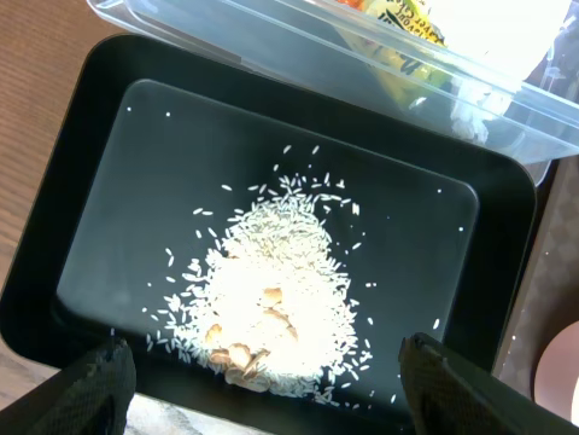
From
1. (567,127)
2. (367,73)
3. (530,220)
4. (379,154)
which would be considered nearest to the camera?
(567,127)

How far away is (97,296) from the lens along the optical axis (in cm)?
23.8

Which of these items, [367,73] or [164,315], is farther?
[164,315]

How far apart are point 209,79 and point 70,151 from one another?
9.1cm

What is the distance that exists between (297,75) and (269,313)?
14.9 cm

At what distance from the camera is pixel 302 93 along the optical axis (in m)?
0.225

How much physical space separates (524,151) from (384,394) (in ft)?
0.560

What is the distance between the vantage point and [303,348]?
24.8 centimetres

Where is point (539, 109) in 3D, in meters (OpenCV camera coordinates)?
(0.107, -0.046, 0.174)

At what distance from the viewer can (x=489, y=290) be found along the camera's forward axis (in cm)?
24.4

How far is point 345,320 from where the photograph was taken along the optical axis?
0.836ft

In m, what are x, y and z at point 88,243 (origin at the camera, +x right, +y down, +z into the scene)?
(-0.127, 0.016, 0.239)

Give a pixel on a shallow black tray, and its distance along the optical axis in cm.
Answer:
(92, 157), 23.5 cm

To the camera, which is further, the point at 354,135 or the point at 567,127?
the point at 354,135

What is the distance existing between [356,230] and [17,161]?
22.3 centimetres

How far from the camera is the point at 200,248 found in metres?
0.246

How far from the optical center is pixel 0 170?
237mm

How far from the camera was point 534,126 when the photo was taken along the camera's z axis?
19.3cm
